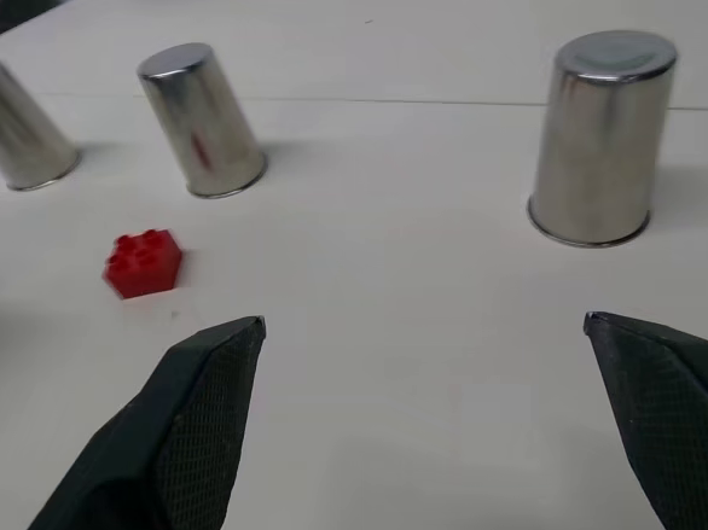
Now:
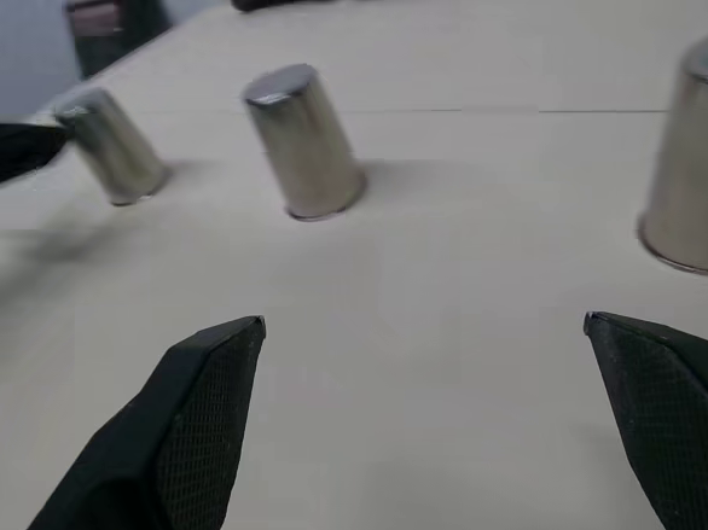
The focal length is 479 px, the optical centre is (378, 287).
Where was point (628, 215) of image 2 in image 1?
[521, 197]
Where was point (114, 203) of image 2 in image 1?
[16, 187]
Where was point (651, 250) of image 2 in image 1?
[541, 229]
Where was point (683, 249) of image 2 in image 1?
[564, 226]
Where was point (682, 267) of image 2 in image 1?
[563, 243]
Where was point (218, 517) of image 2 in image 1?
on the gripper
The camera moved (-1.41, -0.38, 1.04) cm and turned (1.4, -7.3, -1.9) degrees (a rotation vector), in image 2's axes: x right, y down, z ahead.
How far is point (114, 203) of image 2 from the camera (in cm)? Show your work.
In image 1: (16, 187)
Lens distortion: small
Corrected for the turn = (16, 187) rotated by (-1.4, 7.3, 1.9) degrees = (108, 197)
Parallax in x = 108 − 114 = -6 px, too small to triangulate
Depth ≈ 39.0 cm
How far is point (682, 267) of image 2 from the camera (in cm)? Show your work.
In image 1: (563, 243)
Lens distortion: small
Corrected for the turn = (563, 243) rotated by (-1.4, 7.3, 1.9) degrees = (638, 260)
Parallax in x = 638 − 682 = -44 px
Pixels from centre = 638 − 378 = 260 px
Depth = (focal length × move right − pixels from centre × move ahead) ÷ parallax = (479 × (-1.41) − 260 × 1.04) ÷ (-44) = (-675.39 − 270.4) ÷ (-44) = -945.79 ÷ (-44) = 21.5 cm
